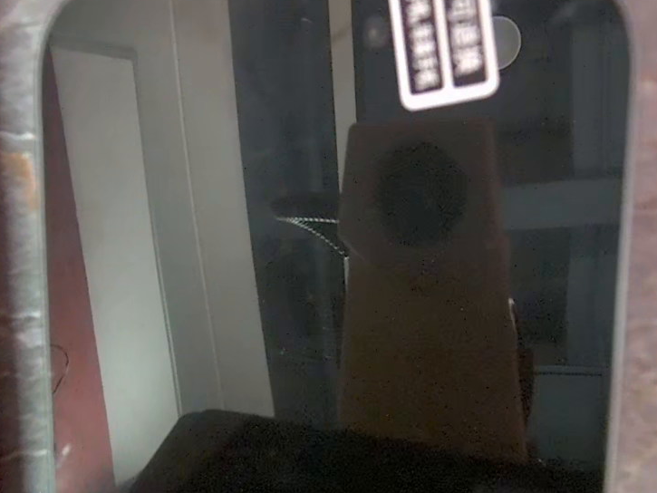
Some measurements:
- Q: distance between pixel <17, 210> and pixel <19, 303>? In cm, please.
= 1.4
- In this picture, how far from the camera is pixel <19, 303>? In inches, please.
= 3.7
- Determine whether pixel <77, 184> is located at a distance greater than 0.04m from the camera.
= Yes
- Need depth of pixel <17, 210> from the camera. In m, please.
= 0.094
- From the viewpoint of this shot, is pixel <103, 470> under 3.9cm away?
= No
